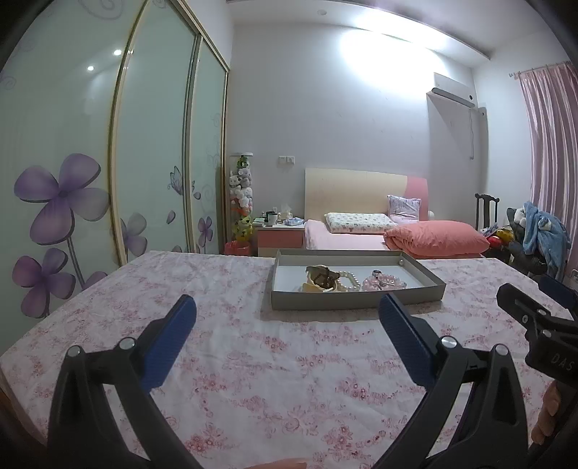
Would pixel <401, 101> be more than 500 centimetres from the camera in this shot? No.
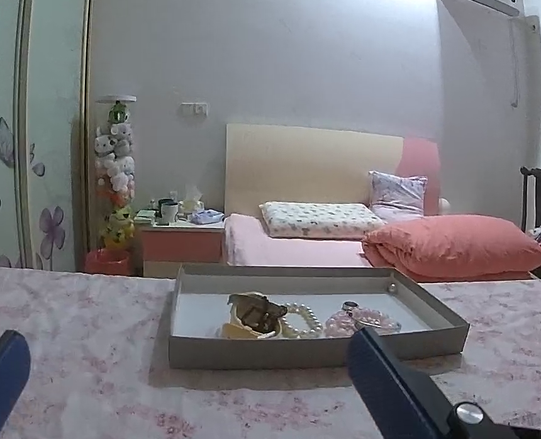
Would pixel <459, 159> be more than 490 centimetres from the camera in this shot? No.
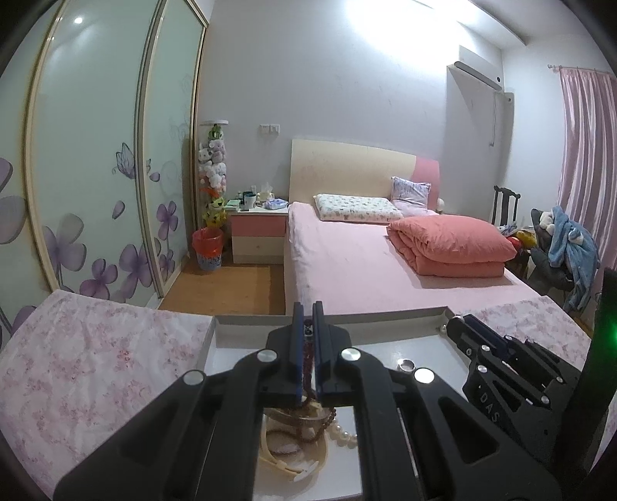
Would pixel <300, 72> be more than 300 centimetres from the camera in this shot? No.
